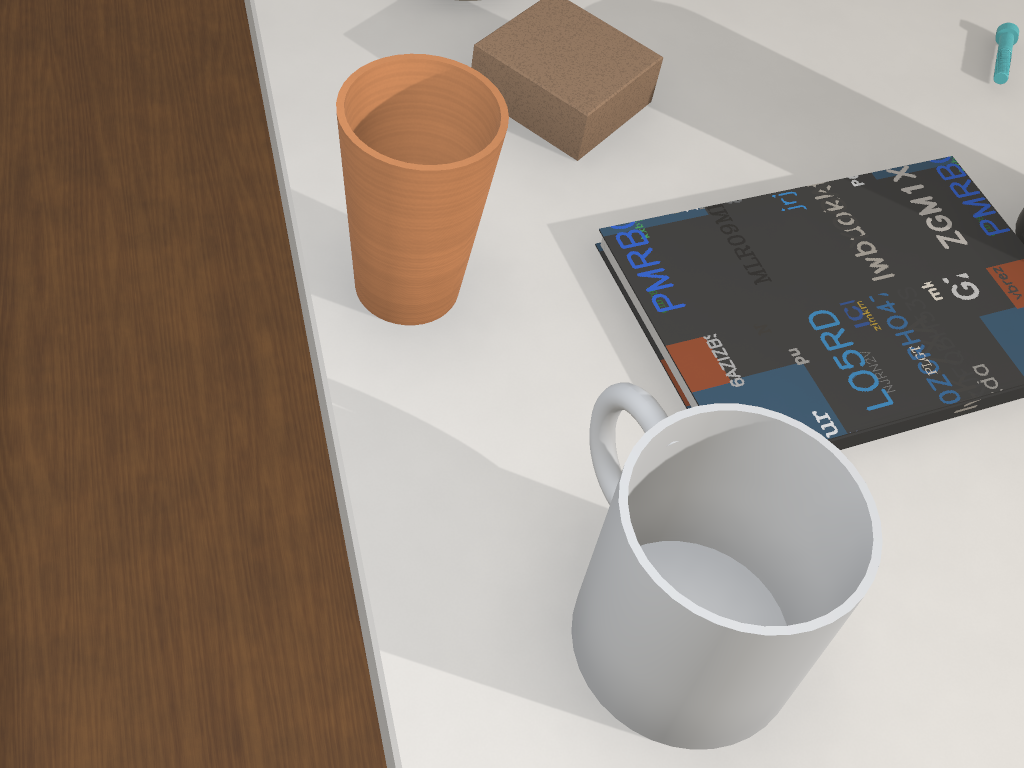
range to the box seen at x=567, y=74 = 62 centimeters.
the mug seen at x=729, y=550 depth estimate = 50 centimeters.
point x=295, y=639 z-depth = 140 centimeters.
